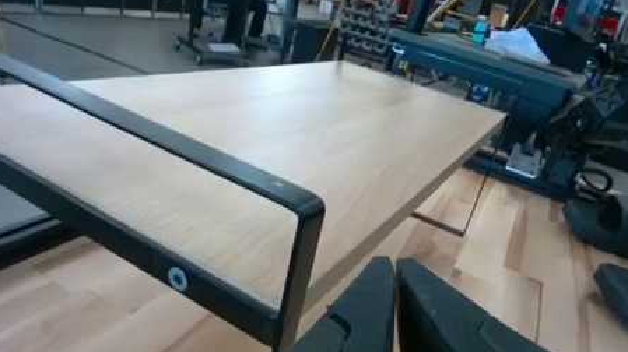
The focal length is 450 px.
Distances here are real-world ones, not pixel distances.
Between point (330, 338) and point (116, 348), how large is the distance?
0.834 feet

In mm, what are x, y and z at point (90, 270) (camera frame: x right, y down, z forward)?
(-158, 68, 332)

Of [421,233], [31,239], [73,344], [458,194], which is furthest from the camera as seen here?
[458,194]

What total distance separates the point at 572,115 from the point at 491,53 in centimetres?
35.8

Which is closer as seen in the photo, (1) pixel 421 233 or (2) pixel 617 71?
(1) pixel 421 233

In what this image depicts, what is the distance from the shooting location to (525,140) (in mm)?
789

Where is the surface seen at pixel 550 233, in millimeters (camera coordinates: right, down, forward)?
(281, 69, 512)

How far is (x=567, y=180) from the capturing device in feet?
2.159

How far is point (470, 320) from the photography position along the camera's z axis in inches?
2.70

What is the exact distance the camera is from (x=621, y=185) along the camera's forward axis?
734 mm

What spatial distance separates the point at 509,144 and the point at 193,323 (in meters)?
0.654

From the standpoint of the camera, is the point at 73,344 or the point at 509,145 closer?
the point at 73,344

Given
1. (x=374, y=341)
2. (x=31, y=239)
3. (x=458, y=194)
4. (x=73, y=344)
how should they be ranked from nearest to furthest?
(x=374, y=341)
(x=73, y=344)
(x=31, y=239)
(x=458, y=194)

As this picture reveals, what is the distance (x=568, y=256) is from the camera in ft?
1.536

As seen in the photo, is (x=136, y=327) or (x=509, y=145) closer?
(x=136, y=327)

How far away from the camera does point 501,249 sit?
0.457 meters

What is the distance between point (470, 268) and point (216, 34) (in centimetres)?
338.3

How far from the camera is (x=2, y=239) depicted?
1.057 ft

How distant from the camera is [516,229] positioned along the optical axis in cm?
50.4

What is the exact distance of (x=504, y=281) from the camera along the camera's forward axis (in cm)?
40.4

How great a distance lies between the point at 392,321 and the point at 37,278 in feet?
1.047

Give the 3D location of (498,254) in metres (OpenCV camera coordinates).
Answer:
(0.190, 0.081, 0.447)

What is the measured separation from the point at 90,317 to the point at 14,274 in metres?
0.068
